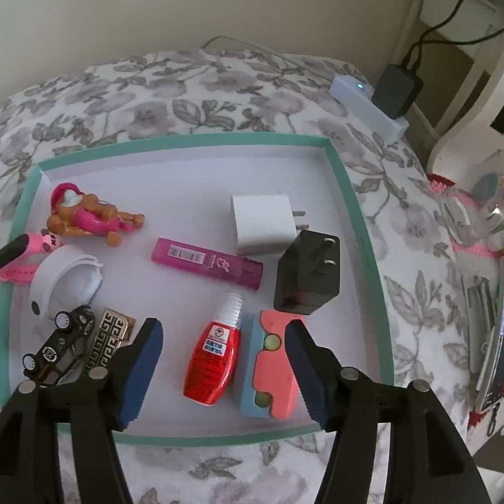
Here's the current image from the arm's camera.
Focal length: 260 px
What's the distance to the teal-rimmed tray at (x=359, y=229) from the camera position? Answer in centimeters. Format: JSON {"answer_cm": 17.9}
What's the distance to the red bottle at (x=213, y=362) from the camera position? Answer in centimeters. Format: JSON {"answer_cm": 14.3}
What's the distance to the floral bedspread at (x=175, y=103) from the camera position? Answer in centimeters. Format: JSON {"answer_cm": 26.3}
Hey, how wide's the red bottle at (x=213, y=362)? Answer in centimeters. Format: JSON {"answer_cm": 2.6}
